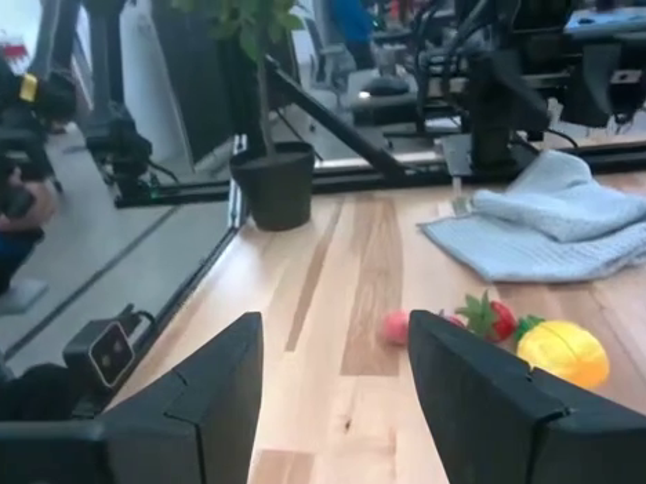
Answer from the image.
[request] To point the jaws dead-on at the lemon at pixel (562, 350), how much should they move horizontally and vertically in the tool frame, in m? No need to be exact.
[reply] Right: 0.16 m / down: 0.10 m.
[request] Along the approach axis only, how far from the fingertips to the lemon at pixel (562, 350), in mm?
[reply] About 149 mm.
